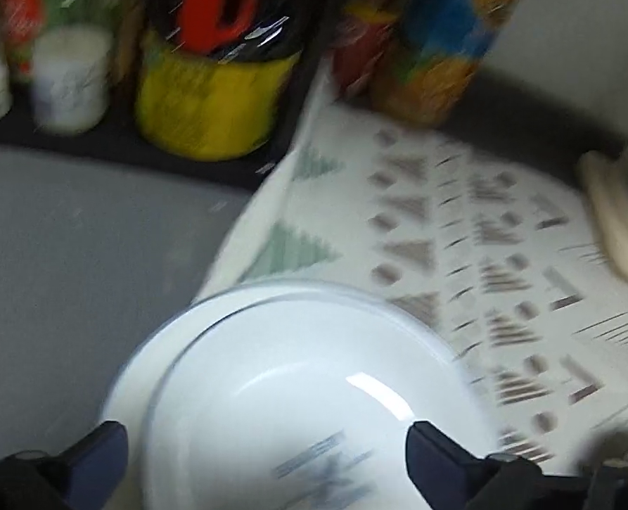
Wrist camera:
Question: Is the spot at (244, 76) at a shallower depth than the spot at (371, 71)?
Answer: Yes.

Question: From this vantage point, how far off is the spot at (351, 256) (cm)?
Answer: 35.2 cm.

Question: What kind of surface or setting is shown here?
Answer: A countertop with a patterned cloth

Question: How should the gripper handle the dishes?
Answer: Grip them gently by the rim and keep them level so they don't slip or chip.

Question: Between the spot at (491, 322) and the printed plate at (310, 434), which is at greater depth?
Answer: The spot at (491, 322).

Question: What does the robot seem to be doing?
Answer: It seems to be reaching for the white dishes to pick them up, or has just set them down.

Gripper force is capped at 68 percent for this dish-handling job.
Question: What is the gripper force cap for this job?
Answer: The gripper force is capped at 68 percent.

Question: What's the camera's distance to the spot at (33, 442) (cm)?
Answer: 22.6 cm.

